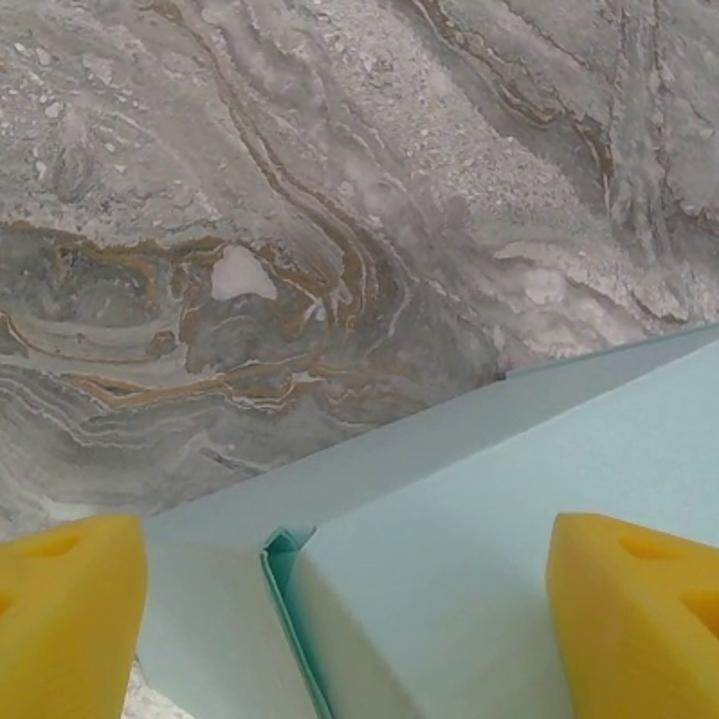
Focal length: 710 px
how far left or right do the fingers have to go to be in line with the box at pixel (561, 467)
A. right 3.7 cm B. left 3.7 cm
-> A
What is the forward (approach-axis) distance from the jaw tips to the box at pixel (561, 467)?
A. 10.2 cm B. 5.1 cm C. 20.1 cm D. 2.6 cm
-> D
